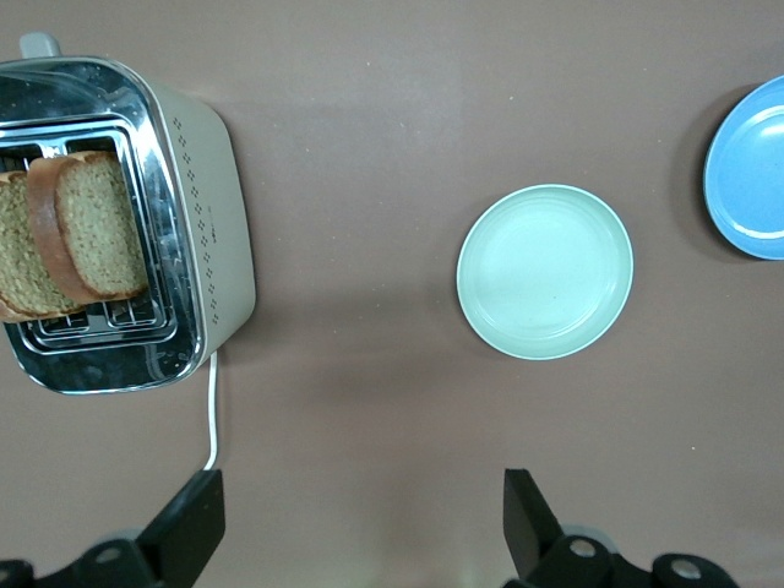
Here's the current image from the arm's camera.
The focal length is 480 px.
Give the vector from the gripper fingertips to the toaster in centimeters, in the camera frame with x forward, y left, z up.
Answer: (16.1, 22.0, 19.7)
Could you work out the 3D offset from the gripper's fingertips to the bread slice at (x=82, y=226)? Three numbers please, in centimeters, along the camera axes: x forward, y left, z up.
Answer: (15.4, 20.2, 11.2)
